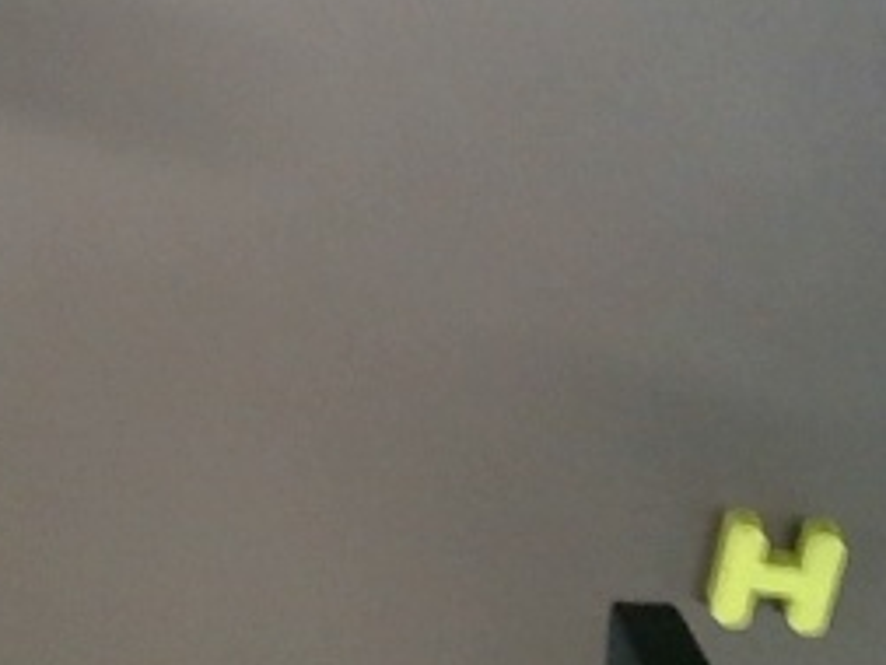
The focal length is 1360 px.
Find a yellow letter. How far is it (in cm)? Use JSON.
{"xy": [754, 575], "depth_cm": 35.0}
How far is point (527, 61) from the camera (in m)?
0.315
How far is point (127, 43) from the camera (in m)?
0.320
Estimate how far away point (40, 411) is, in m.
0.360
